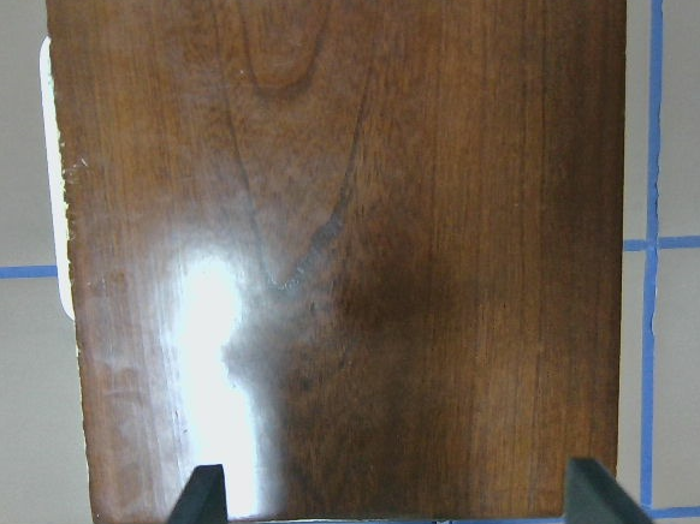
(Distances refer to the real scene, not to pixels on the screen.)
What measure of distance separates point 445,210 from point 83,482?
43.1 centimetres

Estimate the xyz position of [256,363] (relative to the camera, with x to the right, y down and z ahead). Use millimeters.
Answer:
(-44, 48, 265)

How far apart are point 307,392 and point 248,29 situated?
16.9 centimetres

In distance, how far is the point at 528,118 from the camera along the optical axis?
25.3 cm

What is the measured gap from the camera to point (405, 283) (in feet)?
0.853

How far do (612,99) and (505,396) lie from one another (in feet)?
0.472

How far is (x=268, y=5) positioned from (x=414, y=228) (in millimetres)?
119

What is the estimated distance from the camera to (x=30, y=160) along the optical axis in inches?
18.52

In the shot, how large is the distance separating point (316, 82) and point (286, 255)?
8.0cm

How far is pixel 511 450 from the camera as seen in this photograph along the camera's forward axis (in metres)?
0.266

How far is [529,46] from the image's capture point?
0.820 ft

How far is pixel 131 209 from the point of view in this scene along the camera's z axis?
25.9cm

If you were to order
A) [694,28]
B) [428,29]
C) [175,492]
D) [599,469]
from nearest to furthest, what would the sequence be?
[599,469], [428,29], [175,492], [694,28]

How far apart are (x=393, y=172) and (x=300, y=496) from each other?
163 millimetres

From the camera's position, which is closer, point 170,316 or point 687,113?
point 170,316

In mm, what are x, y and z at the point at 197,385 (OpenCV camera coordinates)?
(-73, 59, 266)

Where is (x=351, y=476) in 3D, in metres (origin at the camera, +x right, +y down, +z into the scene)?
(0.001, 0.104, 0.269)

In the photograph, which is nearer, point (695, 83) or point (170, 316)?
point (170, 316)

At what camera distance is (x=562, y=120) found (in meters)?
0.252

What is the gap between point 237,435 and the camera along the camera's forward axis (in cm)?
26.8

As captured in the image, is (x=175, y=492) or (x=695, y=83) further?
(x=695, y=83)

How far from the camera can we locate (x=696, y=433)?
48.4 centimetres

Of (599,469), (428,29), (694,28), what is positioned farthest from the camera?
(694,28)
